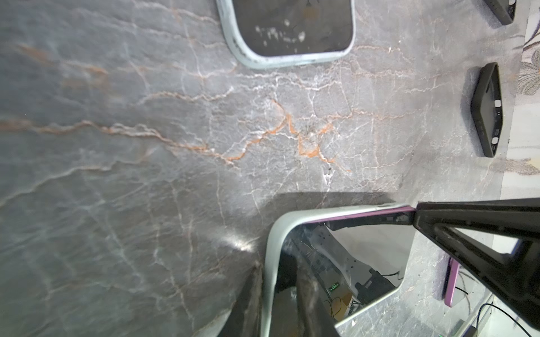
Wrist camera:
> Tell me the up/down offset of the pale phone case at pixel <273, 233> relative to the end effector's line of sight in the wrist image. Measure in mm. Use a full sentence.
In the wrist camera image, the vertical offset of the pale phone case at pixel <273, 233> from the gripper's pointing line is 15 mm up.
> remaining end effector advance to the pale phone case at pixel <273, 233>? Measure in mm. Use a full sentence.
The along-axis distance from the fingertips to the pale phone case at pixel <273, 233> works out to 11 mm.
